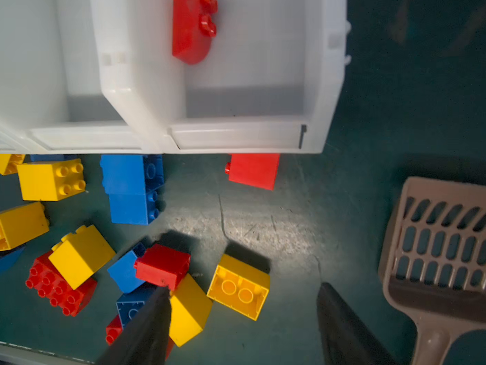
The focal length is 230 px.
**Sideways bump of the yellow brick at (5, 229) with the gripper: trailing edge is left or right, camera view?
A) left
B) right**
B

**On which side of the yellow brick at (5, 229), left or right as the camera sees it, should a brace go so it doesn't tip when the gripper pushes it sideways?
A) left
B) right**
A

